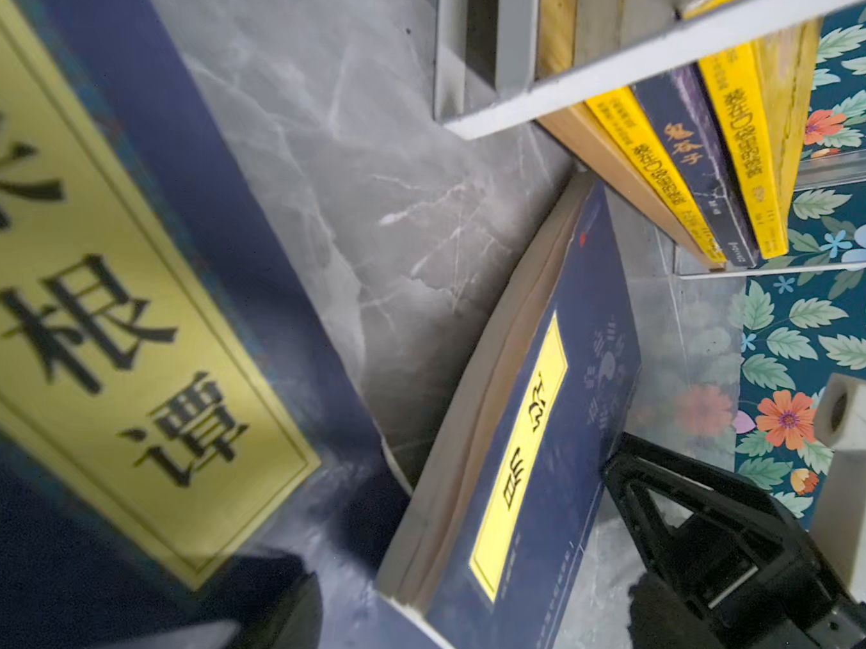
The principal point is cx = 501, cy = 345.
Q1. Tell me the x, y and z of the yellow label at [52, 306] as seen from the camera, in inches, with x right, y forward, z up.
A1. (-2.2, 2.2, 0.2)

